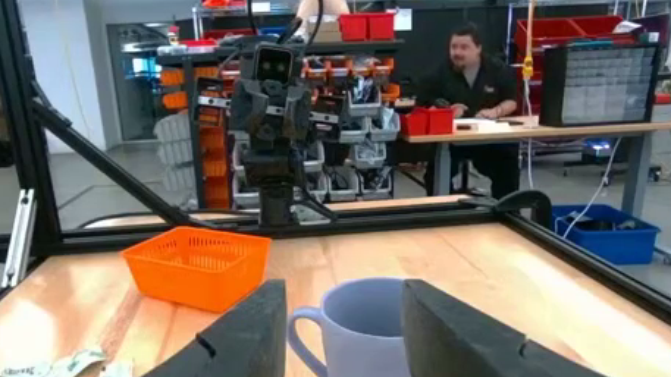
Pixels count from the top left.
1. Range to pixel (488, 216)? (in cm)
79.6 cm
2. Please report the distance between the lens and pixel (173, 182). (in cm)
273.9 cm
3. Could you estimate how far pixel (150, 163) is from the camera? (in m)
4.229 m
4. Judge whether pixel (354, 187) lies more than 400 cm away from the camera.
no
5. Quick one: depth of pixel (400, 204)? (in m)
0.875 m
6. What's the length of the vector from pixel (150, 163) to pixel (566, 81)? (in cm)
334.1 cm
